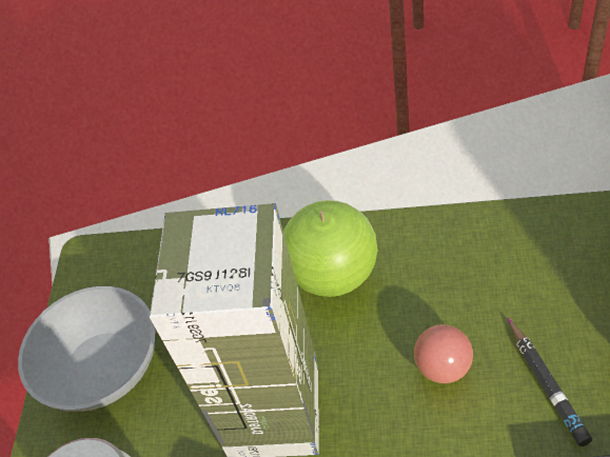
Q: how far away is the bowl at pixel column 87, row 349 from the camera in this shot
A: I'd say 64.0 cm.
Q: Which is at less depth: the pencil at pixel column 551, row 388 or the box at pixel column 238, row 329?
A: It's the box.
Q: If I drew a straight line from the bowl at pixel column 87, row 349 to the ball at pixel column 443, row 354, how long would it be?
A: About 29.0 cm, straight-line.
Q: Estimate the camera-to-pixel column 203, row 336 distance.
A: It's roughly 43.0 cm from the lens.
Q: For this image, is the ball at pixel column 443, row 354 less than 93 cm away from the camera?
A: Yes
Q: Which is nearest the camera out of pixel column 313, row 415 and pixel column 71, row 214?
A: Pixel column 313, row 415 sits closer.
